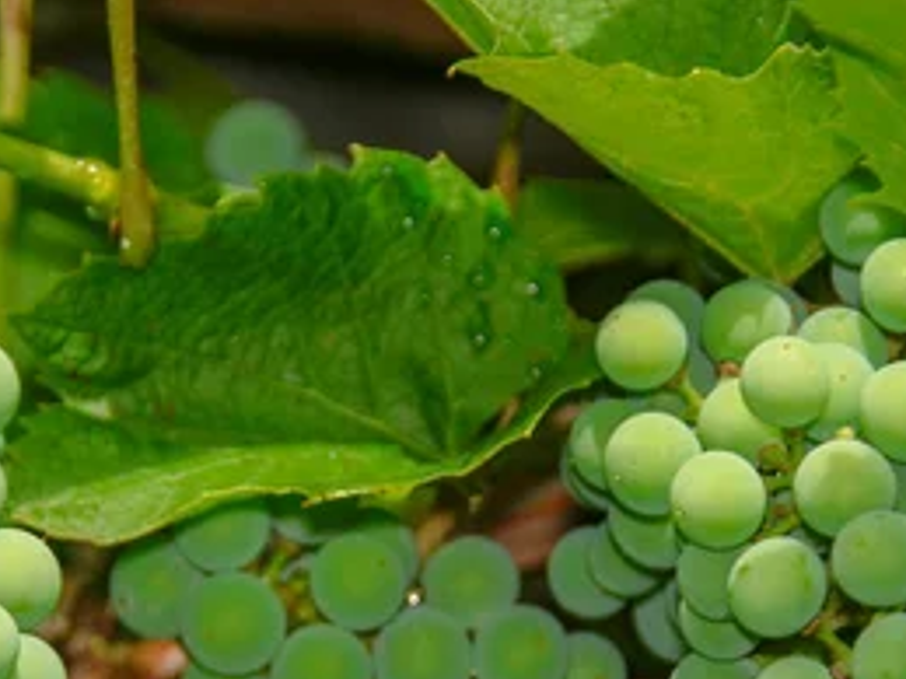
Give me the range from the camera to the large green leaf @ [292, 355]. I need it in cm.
The large green leaf @ [292, 355] sits about 56.0 centimeters away.
